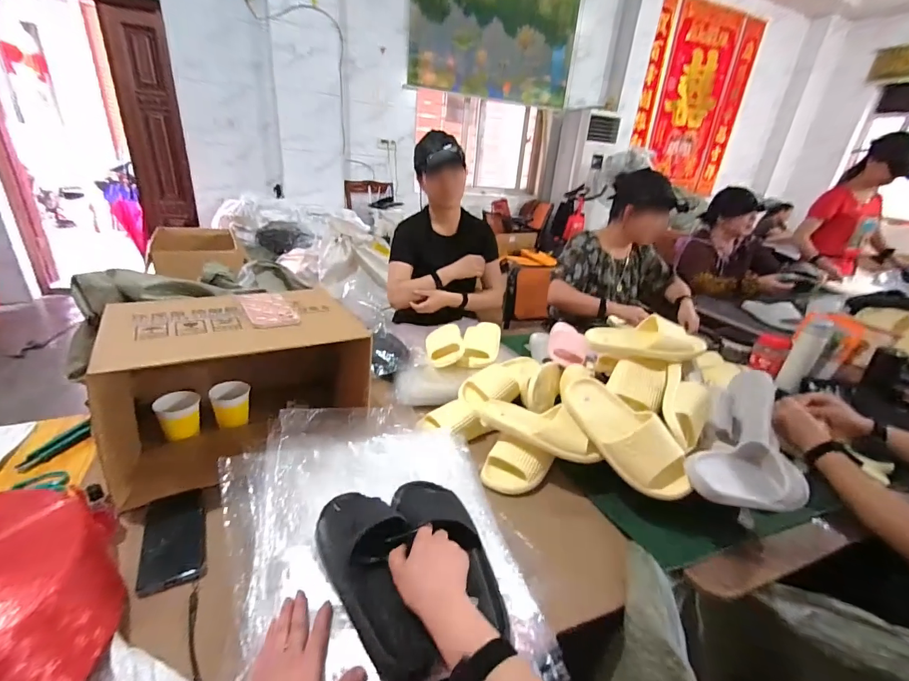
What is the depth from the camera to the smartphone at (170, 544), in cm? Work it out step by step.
Edges: (172, 496), (171, 588)
Physical size across the view ≈ 13.6 cm
Apparent size = √((172 − 171)² + (588 − 496)²) = 92 px
Focal length ≈ 400 px
Distance = focal length × physical size / apparent size = 400 × 13.6 / 92 = 59.1 cm
